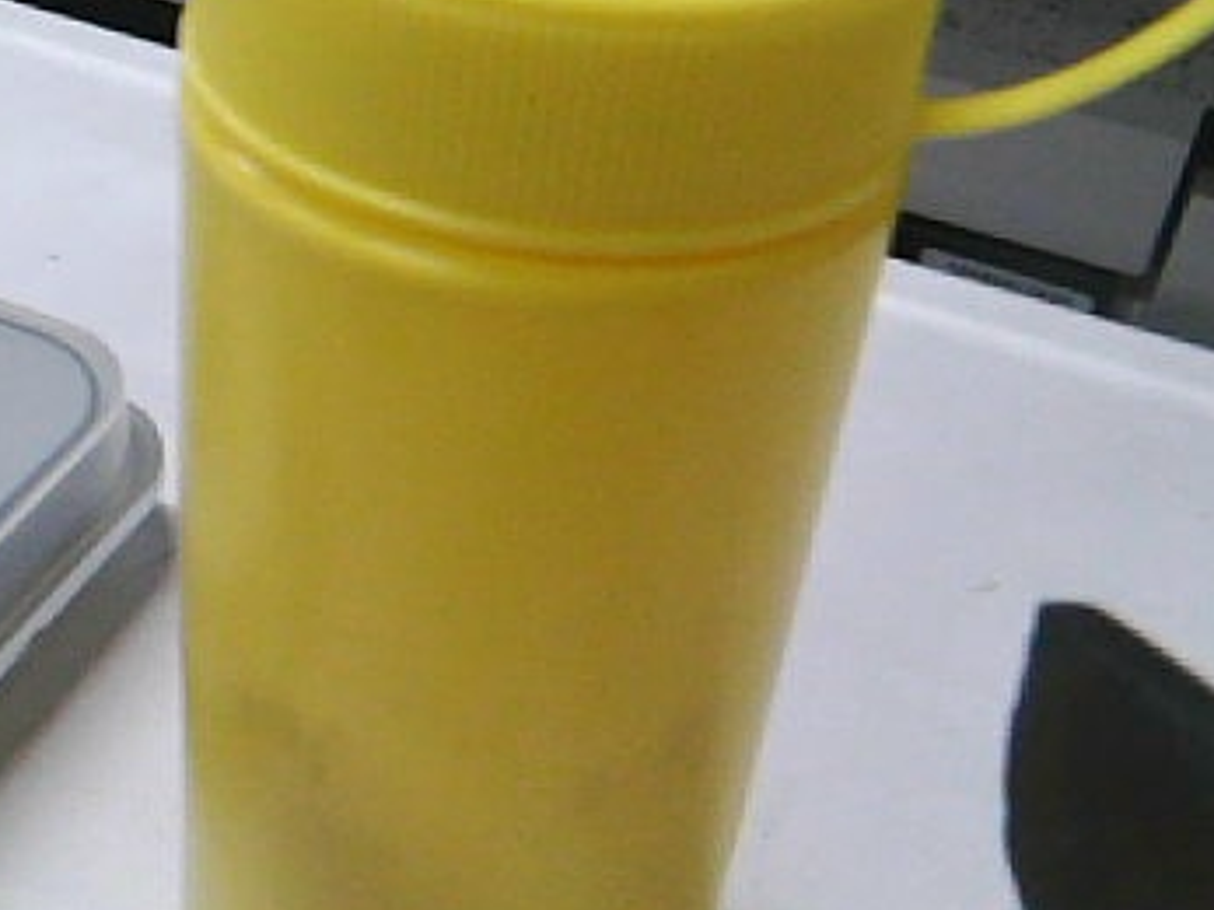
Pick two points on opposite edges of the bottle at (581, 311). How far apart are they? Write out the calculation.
True span ≈ 5.5 cm
Edges: (187, 311), (865, 311)
Span in pixels = 865 - 187 = 678 px
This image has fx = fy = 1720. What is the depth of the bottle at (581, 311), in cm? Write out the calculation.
Distance from the camera = focal length * true span / span in pixels = 1720 * 5.5 / 678 = 14.0 cm
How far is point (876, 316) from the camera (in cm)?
38.0
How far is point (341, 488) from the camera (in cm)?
13.6
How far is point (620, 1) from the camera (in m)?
0.114
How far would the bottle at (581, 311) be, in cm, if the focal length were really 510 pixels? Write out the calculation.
Distance from the camera = focal length * true span / span in pixels = 510 * 5.5 / 678 = 4.1 cm
